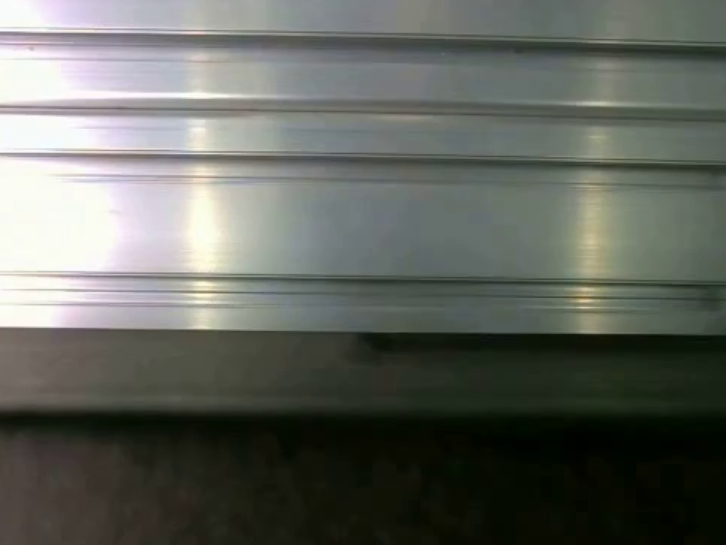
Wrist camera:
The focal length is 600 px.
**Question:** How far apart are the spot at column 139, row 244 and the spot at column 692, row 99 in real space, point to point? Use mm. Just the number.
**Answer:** 196

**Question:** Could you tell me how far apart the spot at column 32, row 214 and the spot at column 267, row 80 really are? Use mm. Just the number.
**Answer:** 93

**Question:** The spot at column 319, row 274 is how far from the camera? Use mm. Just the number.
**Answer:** 208

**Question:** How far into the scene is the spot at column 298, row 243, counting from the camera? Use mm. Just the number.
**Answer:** 207

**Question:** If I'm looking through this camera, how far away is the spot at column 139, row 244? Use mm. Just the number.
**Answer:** 205

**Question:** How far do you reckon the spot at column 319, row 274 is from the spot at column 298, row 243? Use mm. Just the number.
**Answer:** 13

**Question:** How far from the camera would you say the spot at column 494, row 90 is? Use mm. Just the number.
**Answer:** 203

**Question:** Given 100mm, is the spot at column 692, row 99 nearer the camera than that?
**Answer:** No.

